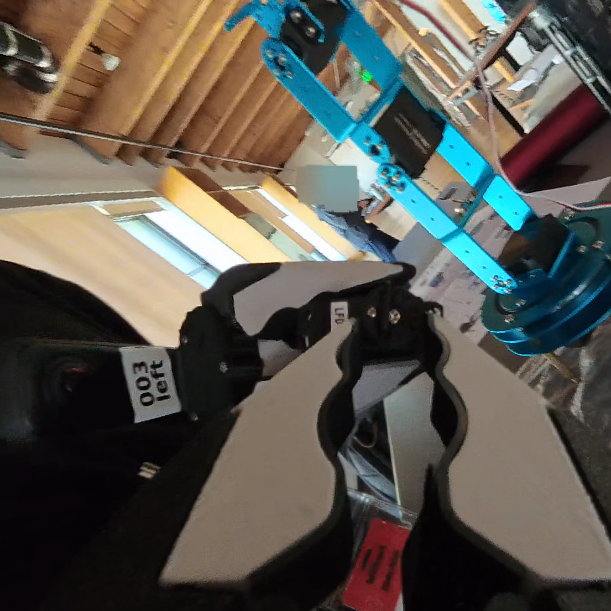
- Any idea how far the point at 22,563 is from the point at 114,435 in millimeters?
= 90
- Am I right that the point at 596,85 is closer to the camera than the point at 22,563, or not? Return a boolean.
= False
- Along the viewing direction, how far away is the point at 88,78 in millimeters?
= 4427
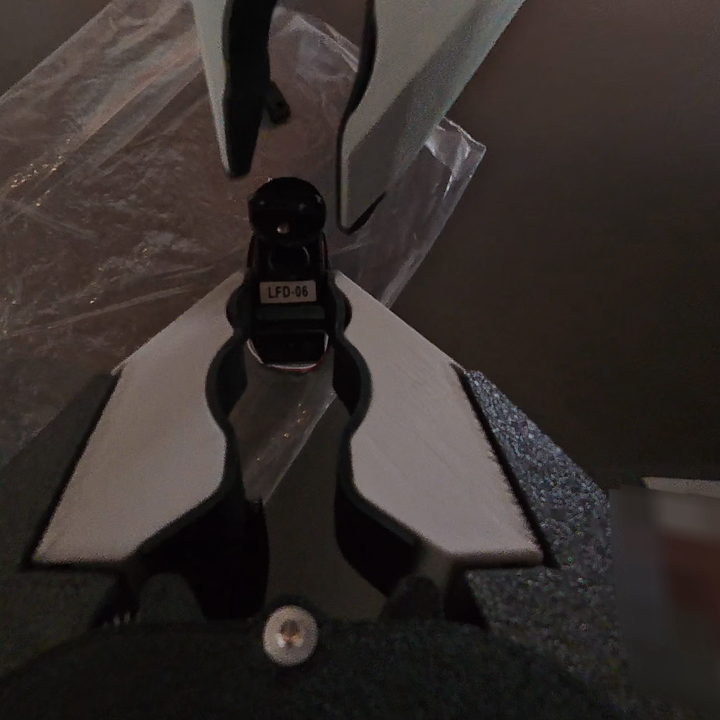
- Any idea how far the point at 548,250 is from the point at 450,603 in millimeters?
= 151
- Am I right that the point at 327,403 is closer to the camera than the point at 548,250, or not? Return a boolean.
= True
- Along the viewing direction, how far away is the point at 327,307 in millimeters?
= 126
